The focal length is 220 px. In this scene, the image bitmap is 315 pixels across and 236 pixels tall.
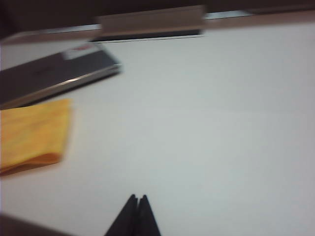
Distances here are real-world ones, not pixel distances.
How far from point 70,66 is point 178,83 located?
0.885 feet

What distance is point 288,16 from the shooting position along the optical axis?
1.991 feet

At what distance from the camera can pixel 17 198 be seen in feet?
0.871

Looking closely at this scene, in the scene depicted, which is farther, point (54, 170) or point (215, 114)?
point (215, 114)

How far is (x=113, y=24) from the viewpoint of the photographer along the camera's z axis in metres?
0.768

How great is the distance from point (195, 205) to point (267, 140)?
123 mm

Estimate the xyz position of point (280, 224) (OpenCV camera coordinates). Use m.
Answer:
(0.105, 0.093, 0.195)

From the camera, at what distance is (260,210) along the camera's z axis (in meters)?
0.207

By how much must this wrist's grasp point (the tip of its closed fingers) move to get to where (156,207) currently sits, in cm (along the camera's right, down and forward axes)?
(0.5, 5.4, 13.1)

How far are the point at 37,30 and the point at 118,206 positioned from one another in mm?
943

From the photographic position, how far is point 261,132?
0.286m

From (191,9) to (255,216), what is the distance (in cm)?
61.5

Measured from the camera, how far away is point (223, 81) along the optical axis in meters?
0.399

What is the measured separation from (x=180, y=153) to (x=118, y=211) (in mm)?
99

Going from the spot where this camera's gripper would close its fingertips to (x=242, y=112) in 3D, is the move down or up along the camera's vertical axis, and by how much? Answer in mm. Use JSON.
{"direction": "up", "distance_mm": 45}

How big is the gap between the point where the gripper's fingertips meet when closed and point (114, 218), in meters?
0.149

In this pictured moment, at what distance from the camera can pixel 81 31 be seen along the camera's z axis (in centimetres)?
86.6

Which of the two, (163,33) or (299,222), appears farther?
(163,33)

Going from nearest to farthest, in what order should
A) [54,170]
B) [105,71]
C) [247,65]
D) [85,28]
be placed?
[54,170], [247,65], [105,71], [85,28]

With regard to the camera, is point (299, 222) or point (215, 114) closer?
point (299, 222)

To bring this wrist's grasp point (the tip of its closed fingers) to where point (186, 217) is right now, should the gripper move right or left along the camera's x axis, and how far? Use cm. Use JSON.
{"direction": "right", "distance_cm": 3.4}

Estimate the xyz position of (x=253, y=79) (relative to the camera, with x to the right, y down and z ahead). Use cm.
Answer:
(16.0, -6.5, 38.8)

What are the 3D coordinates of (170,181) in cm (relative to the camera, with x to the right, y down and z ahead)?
(1.2, 7.1, 24.9)

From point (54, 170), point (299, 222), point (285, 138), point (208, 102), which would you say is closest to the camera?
point (299, 222)

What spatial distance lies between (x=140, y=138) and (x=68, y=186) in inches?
4.22

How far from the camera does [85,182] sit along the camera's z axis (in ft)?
0.879

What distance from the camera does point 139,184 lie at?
0.828 feet
